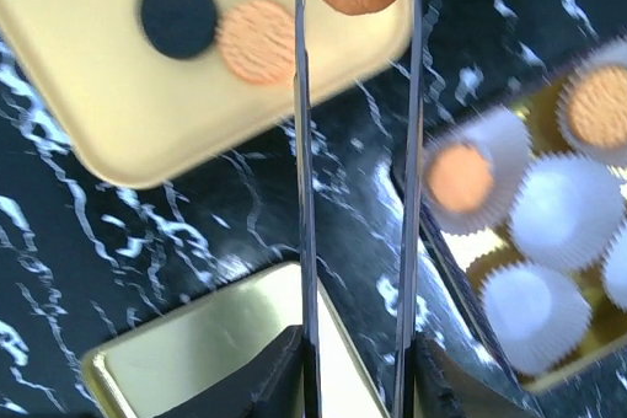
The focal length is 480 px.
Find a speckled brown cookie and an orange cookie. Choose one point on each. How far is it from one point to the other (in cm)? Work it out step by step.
Speckled brown cookie: pixel (606, 106), depth ≈ 29.7 cm
Orange cookie: pixel (257, 30), depth ≈ 27.8 cm
Offset in the image plane ≈ 21.7 cm
Depth offset = 29.7 - 27.8 = 1.9 cm
Distance = √(offset in the image plane² + depth offset²) = √(21.7² + 1.9²) = 21.8 cm
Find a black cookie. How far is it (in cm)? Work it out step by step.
Location: (177, 7)
Opposite edges: (140, 19), (216, 19)
Apparent size = 216 - 140 = 76 px
Real size ≈ 4.3 cm
Depth = focal length × real size / apparent size = 480 × 4.3 / 76 = 27.2 cm
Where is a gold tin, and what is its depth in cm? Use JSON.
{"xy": [153, 368], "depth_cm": 33.3}
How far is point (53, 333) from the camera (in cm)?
32.3
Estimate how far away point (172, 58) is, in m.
0.287
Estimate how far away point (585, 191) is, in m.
0.294
